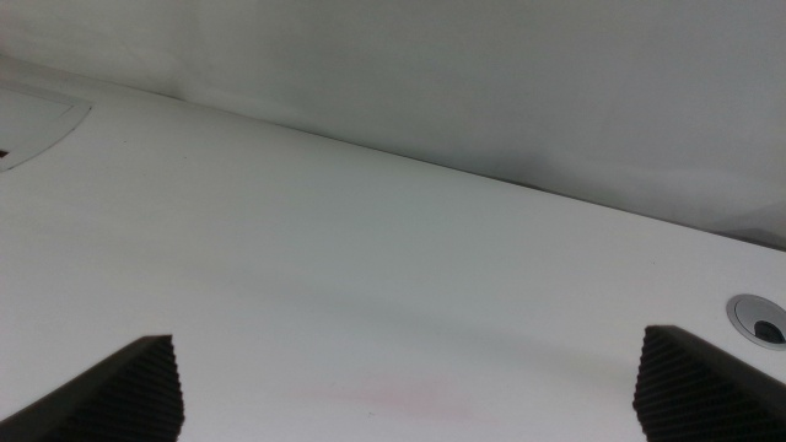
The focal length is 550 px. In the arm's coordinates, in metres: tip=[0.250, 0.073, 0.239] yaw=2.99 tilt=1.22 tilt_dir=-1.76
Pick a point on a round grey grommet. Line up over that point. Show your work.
Round grey grommet: pixel (757, 317)
Spot straight below the gripper: below the image
Offset right in the image ≈ 0.311 m
Offset up in the image ≈ 0.224 m
Image right, in the arm's axes = (cos(yaw), sin(yaw)) = (cos(2.99), sin(2.99)) = (-0.989, 0.151)
Image up, in the arm's axes = (-sin(yaw), cos(yaw)) = (-0.151, -0.989)
Move = offset right * image right + offset up * image up = 0.311 * (-0.989, 0.151) + 0.224 * (-0.151, -0.989) = (-0.341, -0.175) m
Target = tip + move = (0.250, 0.073) + (-0.341, -0.175) = (-0.091, -0.102) m
Length of the move = sqrt((-0.341)^2 + (-0.175)^2) = 0.383 m
Lined up to begin with (within 0.02 m)? 0.383 >= 0.02, so no
